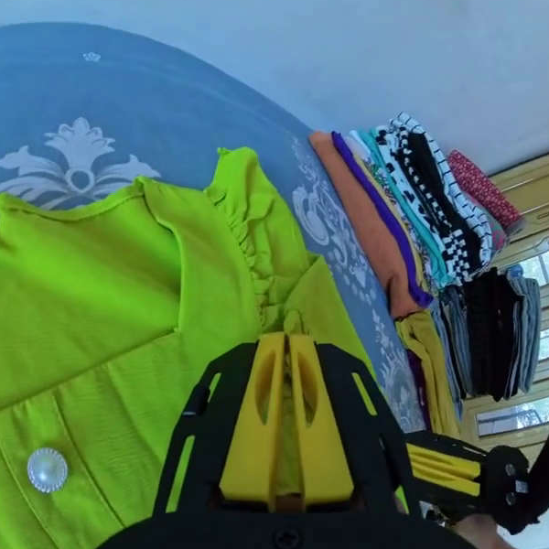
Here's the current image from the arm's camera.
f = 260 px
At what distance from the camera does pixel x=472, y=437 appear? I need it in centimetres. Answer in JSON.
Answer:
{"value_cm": 132.4}
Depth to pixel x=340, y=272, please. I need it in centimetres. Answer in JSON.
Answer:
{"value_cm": 50.3}
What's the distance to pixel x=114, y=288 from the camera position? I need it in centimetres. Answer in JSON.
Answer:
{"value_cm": 18.0}
